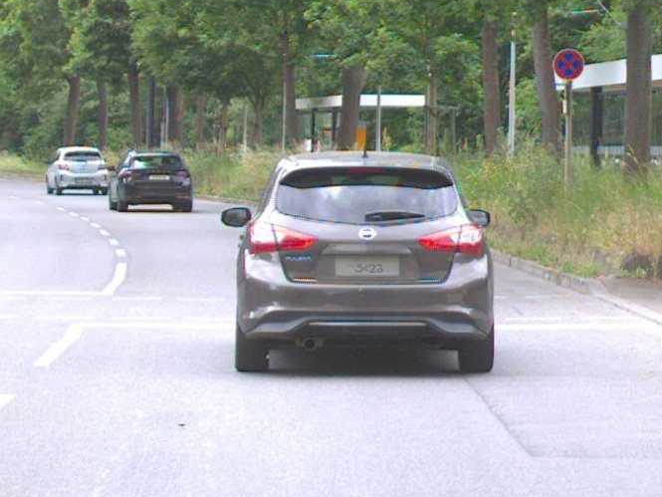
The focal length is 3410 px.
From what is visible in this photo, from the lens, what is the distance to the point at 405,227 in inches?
875

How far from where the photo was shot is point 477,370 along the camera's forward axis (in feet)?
77.1

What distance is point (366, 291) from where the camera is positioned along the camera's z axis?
22.1 metres

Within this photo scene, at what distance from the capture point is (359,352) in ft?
73.7

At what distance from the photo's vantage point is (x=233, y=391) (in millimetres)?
21115

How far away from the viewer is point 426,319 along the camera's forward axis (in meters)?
22.1
